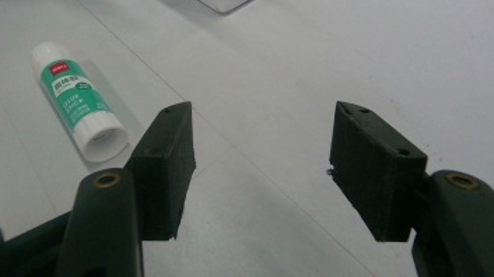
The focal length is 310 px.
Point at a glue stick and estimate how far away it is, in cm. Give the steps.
Location: (95, 128)
Opposite edges: (58, 113), (94, 89)
Size in the image = sqrt((94 - 58)^2 + (113 - 89)^2) = 43 px
Physical size ≈ 2.3 cm
Depth = focal length * physical size / size in the image = 310 * 2.3 / 43 = 16.6 cm
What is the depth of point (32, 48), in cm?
24.4
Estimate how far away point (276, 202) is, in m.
0.150
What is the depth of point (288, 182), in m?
0.156
